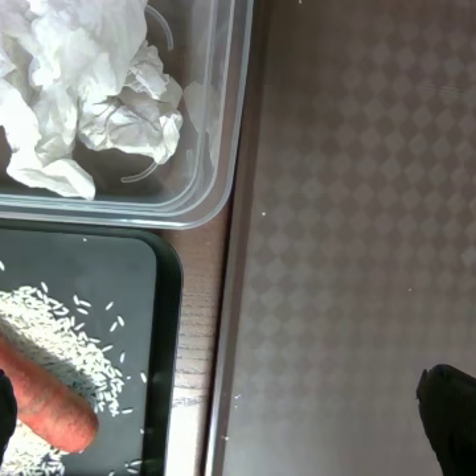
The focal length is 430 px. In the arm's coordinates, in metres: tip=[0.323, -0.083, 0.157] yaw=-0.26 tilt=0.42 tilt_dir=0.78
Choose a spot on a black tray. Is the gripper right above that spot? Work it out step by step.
Black tray: pixel (109, 265)
Going straight down, the gripper lands at: (150, 269)
Gap right in the picture ≈ -0.024 m
Gap up in the picture ≈ 0.003 m
Picture right, in the arm's axes = (cos(yaw), sin(yaw)) = (cos(-0.26), sin(-0.26)) = (0.966, -0.257)
Picture up, in the arm's axes = (-sin(yaw), cos(yaw)) = (0.257, 0.966)
Move = gap right × picture right + gap up × picture up = -0.024 × (0.966, -0.257) + 0.003 × (0.257, 0.966) = (-0.022, 0.009) m
Target = tip + move = (0.323, -0.083) + (-0.022, 0.009) = (0.301, -0.074) m
Length of the move = √((-0.022)² + 0.009²) = 0.024 m
Lined up (within 0.02 m)? 0.024 ≥ 0.02, so no
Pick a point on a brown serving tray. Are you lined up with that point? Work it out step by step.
Brown serving tray: pixel (435, 196)
Going straight down, the gripper lands at: (150, 269)
Gap right in the picture ≈ 0.190 m
Gap up in the picture ≈ 0.045 m
Picture right, in the arm's axes = (cos(yaw), sin(yaw)) = (cos(-0.26), sin(-0.26)) = (0.966, -0.257)
Picture up, in the arm's axes = (-sin(yaw), cos(yaw)) = (0.257, 0.966)
Move = gap right × picture right + gap up × picture up = 0.190 × (0.966, -0.257) + 0.045 × (0.257, 0.966) = (0.195, -0.005) m
Target = tip + move = (0.323, -0.083) + (0.195, -0.005) = (0.518, -0.088) m
Length of the move = √(0.195² + (-0.005)²) = 0.195 m
Lined up (within 0.02 m)? 0.195 ≥ 0.02, so no
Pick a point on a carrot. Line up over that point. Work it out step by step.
Carrot: pixel (56, 411)
Going straight down, the gripper lands at: (150, 269)
Gap right in the picture ≈ -0.052 m
Gap up in the picture ≈ -0.071 m
Picture right, in the arm's axes = (cos(yaw), sin(yaw)) = (cos(-0.26), sin(-0.26)) = (0.966, -0.257)
Picture up, in the arm's axes = (-sin(yaw), cos(yaw)) = (0.257, 0.966)
Move = gap right × picture right + gap up × picture up = -0.052 × (0.966, -0.257) + (-0.071) × (0.257, 0.966) = (-0.068, -0.055) m
Target = tip + move = (0.323, -0.083) + (-0.068, -0.055) = (0.255, -0.138) m
Length of the move = √((-0.068)² + (-0.055)²) = 0.087 m
Lined up to begin with (within 0.02 m)? 0.087 ≥ 0.02, so no
